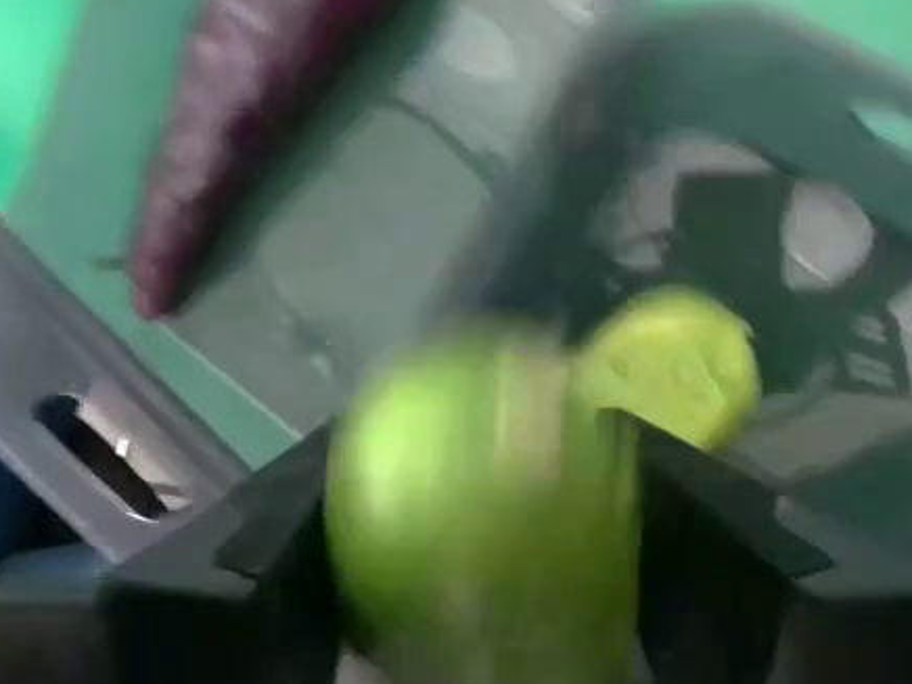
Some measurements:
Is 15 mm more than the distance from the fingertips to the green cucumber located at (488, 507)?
No.
